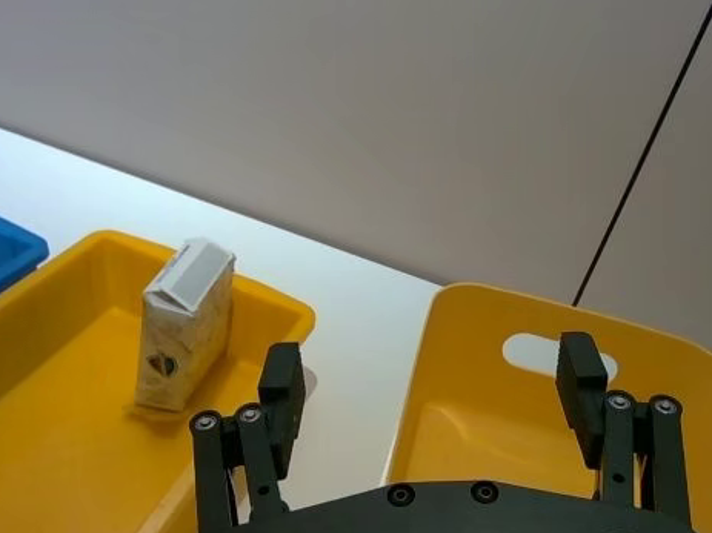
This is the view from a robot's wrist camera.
Operator: Order the spot at pixel <369, 240> and the spot at pixel <688, 280> by distance to the camera: which is closest?
a) the spot at pixel <688, 280>
b) the spot at pixel <369, 240>
Robot: a
Operator: At what distance from the camera does the spot at pixel <462, 280> appear?
a) 0.386 metres
b) 0.587 metres
c) 1.359 metres
d) 0.893 metres
Robot: b
Operator: Find the depth of the spot at pixel <260, 76>.
a) 0.928 metres
b) 0.546 metres
c) 0.321 metres
d) 0.189 metres
Robot: b
